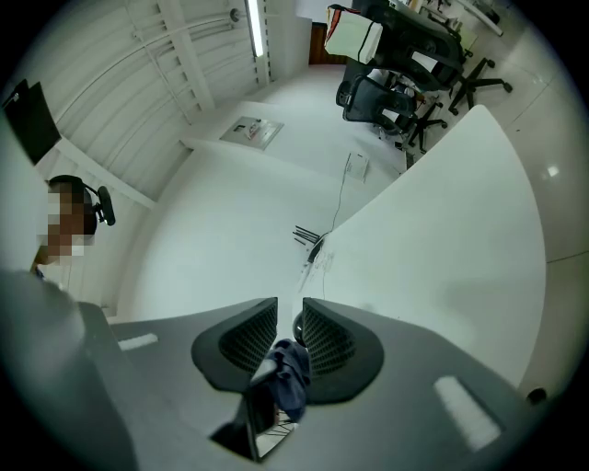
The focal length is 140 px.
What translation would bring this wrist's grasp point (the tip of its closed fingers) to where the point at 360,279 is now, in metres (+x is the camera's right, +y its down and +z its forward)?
(0.159, 0.051, 0.174)

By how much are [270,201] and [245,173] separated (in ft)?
1.47

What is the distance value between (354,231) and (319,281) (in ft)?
0.94

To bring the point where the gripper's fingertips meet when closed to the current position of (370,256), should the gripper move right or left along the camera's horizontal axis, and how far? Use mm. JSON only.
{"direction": "right", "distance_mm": 181}

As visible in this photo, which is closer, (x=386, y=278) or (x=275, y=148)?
(x=386, y=278)

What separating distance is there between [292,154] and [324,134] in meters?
0.46

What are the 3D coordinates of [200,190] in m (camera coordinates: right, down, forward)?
(-0.985, -0.444, 1.318)

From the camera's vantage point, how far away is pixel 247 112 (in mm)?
1377

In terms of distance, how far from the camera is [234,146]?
122.1cm

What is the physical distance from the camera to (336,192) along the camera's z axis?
46.30 inches

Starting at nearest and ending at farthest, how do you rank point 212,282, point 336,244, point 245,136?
point 336,244 → point 212,282 → point 245,136

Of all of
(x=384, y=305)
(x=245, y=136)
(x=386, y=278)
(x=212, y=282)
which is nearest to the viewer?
(x=384, y=305)

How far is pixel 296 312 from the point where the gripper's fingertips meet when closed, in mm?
810

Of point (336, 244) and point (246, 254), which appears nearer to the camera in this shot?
point (336, 244)

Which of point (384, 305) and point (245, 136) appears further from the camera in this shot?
point (245, 136)

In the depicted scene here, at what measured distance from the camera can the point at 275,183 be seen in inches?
52.51

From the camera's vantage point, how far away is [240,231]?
1.22 m

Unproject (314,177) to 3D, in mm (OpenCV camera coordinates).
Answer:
(200, -480, 1160)

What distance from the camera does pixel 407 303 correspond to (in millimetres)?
130

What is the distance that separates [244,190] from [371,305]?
4.509 ft

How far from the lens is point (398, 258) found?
18.7 centimetres

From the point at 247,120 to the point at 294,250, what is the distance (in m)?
1.56

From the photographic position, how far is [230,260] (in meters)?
1.15

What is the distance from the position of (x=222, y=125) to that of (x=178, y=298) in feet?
6.40

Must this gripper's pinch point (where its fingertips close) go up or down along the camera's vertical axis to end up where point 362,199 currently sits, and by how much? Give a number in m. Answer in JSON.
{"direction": "up", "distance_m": 0.331}

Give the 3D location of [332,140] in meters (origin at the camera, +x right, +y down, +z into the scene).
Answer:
(0.425, -0.945, 1.253)

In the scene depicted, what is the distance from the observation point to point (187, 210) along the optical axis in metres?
1.26
